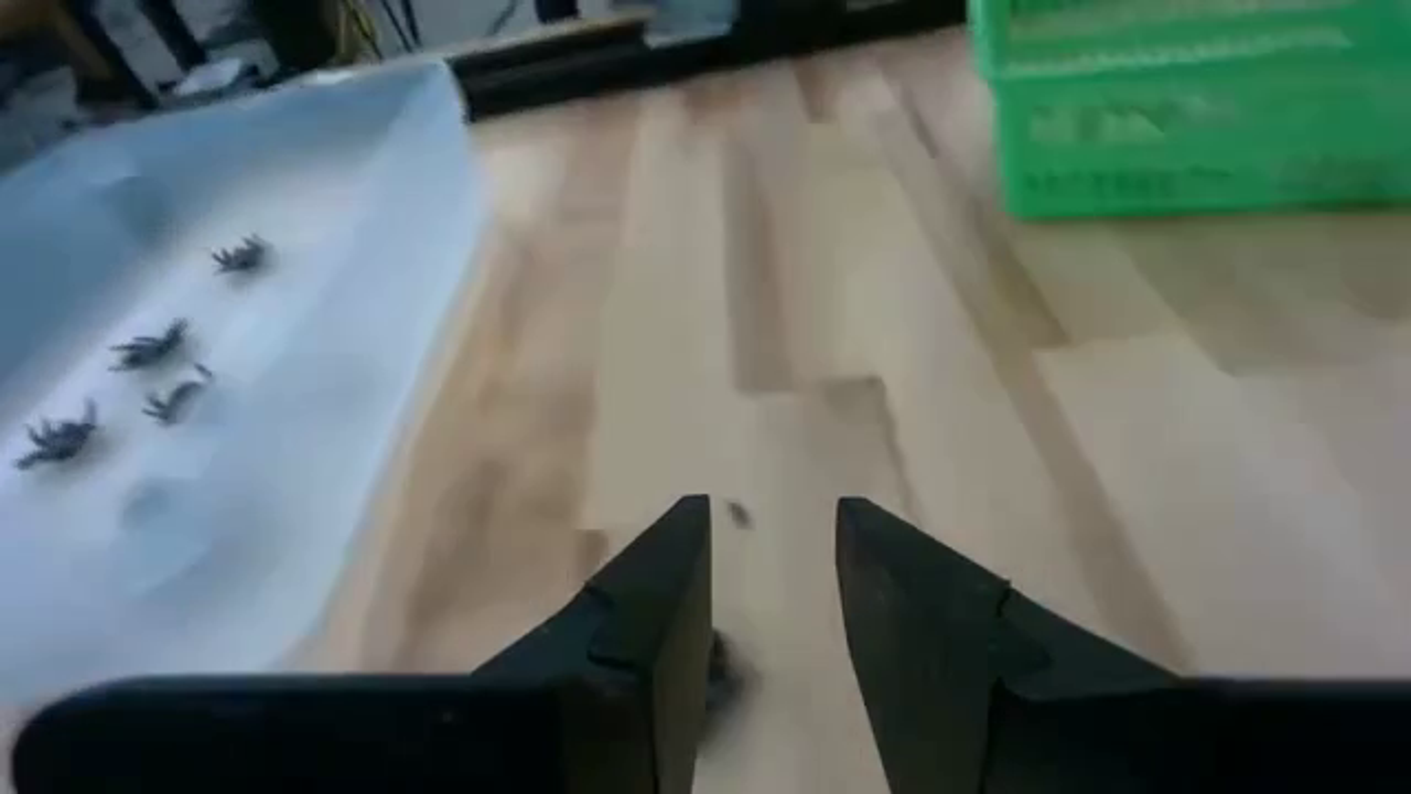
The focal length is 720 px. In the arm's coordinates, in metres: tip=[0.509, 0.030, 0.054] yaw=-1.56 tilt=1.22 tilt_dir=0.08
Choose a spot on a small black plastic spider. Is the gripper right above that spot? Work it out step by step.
Small black plastic spider: at (164, 409)
Spot straight below the gripper: (814, 705)
Gap right in the image ≈ -0.222 m
Gap up in the image ≈ 0.124 m
Image right, in the arm's axes = (cos(yaw), sin(yaw)) = (cos(-1.56), sin(-1.56)) = (0.011, -1.000)
Image up, in the arm's axes = (-sin(yaw), cos(yaw)) = (1.000, 0.011)
Move = gap right × image right + gap up × image up = -0.222 × (0.011, -1.000) + 0.124 × (1.000, 0.011) = (0.122, 0.223) m
New position = tip + move = (0.509, 0.030) + (0.122, 0.223) = (0.631, 0.253) m
Length of the move = √(0.122² + 0.223²) = 0.254 m
Lined up (within 0.02 m)? 0.254 ≥ 0.02, so no
